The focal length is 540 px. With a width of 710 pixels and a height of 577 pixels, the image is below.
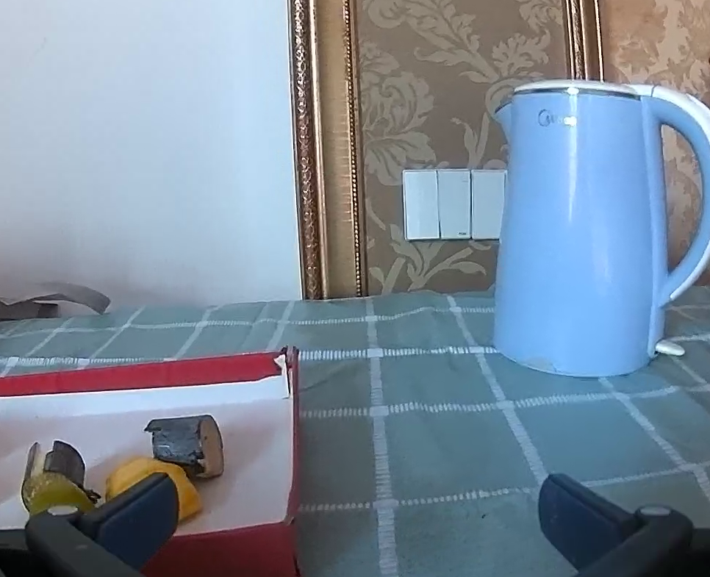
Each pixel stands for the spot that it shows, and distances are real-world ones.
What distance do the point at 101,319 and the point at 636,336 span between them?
57.1 centimetres

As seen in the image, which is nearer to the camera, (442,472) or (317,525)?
(317,525)

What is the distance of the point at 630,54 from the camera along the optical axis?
701 mm

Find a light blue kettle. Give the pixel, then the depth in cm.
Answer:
(587, 232), 39.8 cm

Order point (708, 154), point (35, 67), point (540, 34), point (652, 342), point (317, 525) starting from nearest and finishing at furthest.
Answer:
1. point (317, 525)
2. point (708, 154)
3. point (652, 342)
4. point (540, 34)
5. point (35, 67)

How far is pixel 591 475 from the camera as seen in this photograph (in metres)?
0.276

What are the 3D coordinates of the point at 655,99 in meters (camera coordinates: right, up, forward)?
(0.231, 0.152, 0.363)

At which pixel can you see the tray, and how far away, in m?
(228,551), 0.196 m

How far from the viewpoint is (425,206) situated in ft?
2.283

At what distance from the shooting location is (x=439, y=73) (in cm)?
66.0

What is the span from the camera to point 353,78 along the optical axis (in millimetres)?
651

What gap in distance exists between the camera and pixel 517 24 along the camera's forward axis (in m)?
0.647

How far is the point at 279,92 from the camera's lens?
0.749 metres

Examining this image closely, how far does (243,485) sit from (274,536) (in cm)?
8.7

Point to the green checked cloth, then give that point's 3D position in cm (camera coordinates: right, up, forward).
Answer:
(522, 465), at (9.7, -10.1, 29.4)

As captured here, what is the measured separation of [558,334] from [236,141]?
54.2cm

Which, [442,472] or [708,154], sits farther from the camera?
[708,154]

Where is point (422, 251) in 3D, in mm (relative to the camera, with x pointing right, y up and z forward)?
(88, 48, 710)

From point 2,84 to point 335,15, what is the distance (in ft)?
1.825

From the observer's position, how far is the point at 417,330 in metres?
0.521
